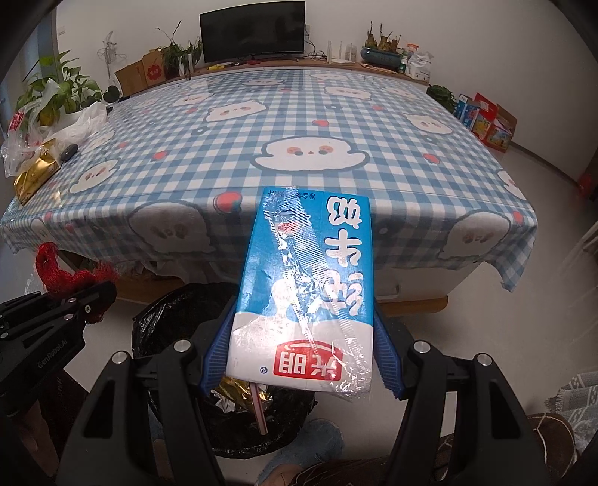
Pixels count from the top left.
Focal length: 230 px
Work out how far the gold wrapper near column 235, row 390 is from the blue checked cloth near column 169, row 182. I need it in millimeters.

~412 mm

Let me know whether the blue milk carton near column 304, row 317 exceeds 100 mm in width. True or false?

false

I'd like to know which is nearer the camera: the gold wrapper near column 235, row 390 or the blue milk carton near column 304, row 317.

The blue milk carton is closest.

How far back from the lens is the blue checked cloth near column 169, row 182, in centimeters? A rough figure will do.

The camera is 21 cm from the blue checked cloth near column 169, row 182.

